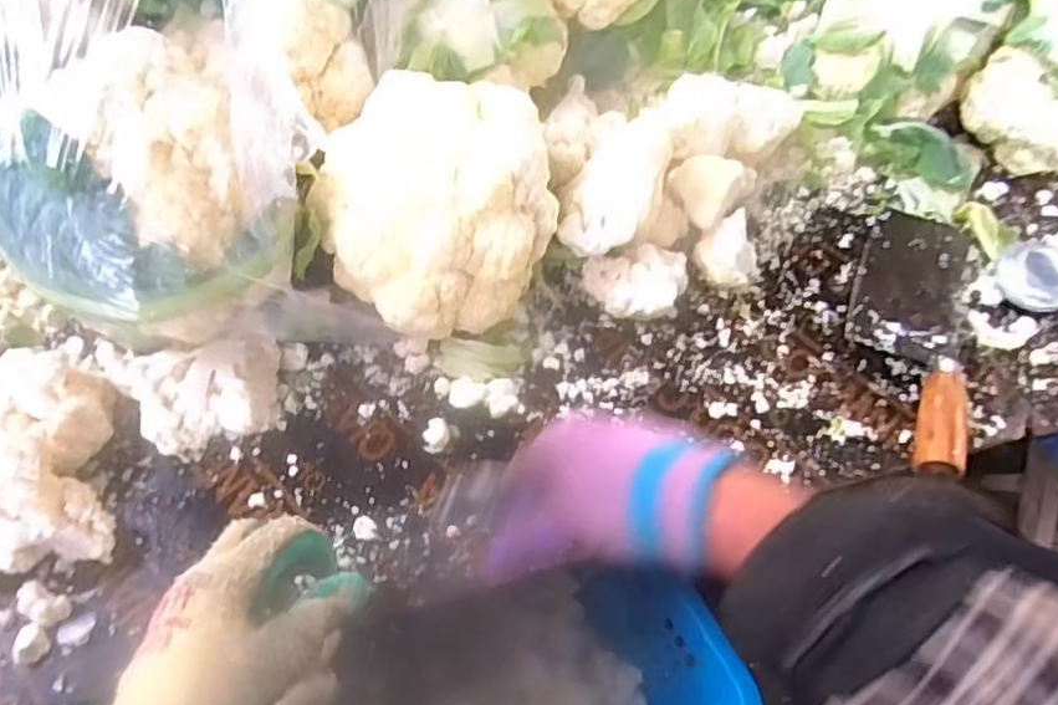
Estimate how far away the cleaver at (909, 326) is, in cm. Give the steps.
Edges: (919, 217), (916, 468)
Physical size ≈ 20.0 cm
Apparent size = √((919 − 916)² + (468 − 217)²) = 251 px
Focal length ≈ 720 px
Distance = focal length × physical size ÷ apparent size = 720 × 20.0 ÷ 251 = 57.4 cm
